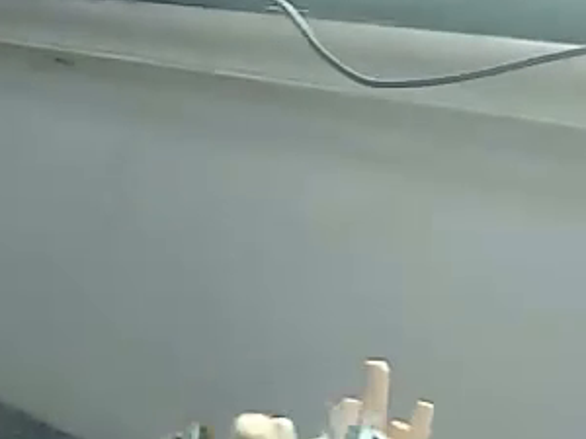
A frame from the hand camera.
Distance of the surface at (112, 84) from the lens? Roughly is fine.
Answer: About 490 millimeters.
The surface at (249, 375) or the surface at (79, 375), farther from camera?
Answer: My answer is the surface at (79, 375).
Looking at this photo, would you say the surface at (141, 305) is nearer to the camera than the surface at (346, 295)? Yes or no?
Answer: No.
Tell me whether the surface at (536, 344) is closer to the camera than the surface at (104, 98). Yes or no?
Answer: Yes.
